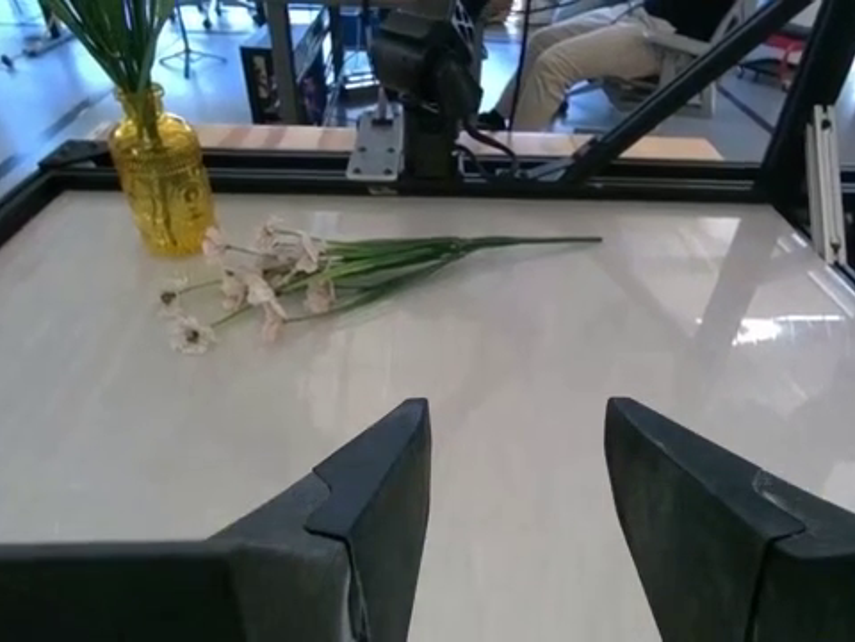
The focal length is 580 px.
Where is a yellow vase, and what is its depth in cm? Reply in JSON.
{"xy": [152, 141], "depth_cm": 43.1}
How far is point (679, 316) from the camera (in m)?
0.452
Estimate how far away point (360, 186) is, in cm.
57.4
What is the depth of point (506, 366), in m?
0.396
